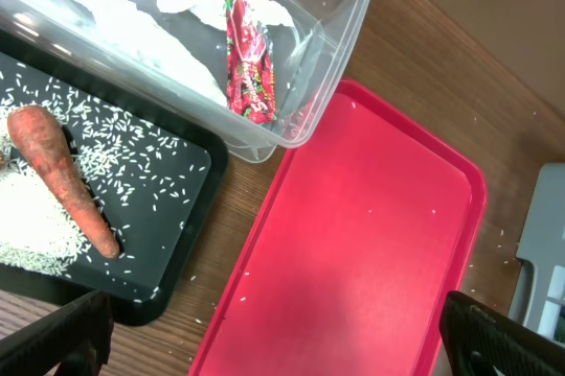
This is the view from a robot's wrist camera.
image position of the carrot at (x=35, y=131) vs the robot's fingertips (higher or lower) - Higher.
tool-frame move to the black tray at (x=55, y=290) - Left 8 in / down 5 in / forward 6 in.
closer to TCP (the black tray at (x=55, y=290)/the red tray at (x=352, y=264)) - The black tray.
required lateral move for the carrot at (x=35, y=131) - Left.
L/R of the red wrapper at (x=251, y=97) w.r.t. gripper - Left.
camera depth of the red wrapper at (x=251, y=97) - 14 in.
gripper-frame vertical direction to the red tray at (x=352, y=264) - Down.
